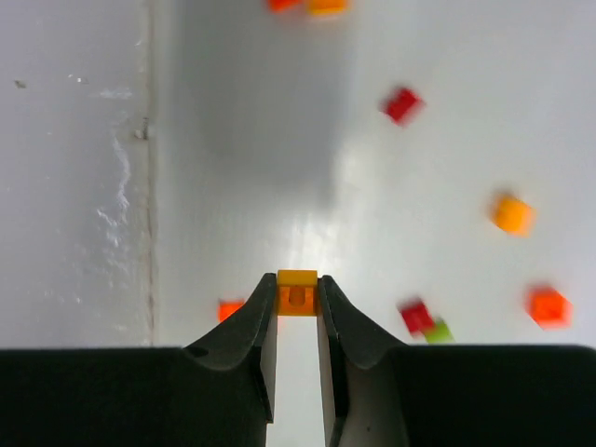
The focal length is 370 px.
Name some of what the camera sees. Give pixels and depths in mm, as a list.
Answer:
- small yellow-orange lego [296,293]: 134 mm

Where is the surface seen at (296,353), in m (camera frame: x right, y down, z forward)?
(-0.005, 0.081, 0.237)

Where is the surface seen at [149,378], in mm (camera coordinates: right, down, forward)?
(-14, 13, 33)

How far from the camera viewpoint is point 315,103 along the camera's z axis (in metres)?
0.179

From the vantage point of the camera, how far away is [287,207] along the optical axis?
0.652 ft

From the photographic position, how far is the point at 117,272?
20.6cm

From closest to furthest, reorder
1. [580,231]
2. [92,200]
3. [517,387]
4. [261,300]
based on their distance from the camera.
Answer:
1. [517,387]
2. [261,300]
3. [92,200]
4. [580,231]

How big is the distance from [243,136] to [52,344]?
17.4 centimetres

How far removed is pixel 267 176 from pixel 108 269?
0.344 feet

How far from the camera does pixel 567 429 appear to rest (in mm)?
30

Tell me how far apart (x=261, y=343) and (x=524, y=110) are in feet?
0.591

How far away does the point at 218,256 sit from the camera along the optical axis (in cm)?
20.8

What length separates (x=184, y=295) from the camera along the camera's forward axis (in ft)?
0.713

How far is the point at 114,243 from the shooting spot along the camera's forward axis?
0.652 feet

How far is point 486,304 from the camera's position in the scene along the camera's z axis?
8.98 inches

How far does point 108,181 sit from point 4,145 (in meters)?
0.049

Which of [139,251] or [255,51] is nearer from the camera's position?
[255,51]

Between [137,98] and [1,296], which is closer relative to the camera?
[137,98]
